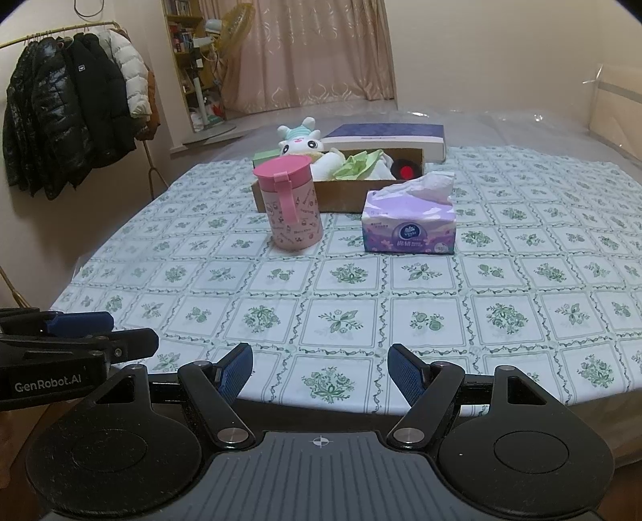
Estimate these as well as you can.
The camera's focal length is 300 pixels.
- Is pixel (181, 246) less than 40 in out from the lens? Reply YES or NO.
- YES
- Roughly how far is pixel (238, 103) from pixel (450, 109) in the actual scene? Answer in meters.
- About 1.72 m
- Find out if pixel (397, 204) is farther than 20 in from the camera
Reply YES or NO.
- NO
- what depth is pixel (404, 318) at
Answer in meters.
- About 0.33 m
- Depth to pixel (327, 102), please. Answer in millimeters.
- About 2039 mm
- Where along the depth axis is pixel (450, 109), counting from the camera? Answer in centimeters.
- About 130 cm
